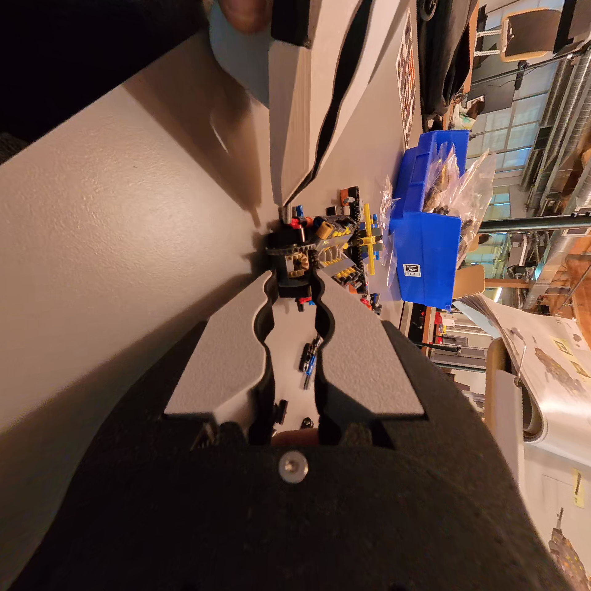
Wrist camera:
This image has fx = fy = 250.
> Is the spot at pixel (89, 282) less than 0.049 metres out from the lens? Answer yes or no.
No.
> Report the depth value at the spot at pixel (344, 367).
0.075 metres.
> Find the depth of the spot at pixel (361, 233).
0.248 metres.
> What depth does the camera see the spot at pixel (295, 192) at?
0.132 metres.
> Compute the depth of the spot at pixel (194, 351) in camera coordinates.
0.080 metres.
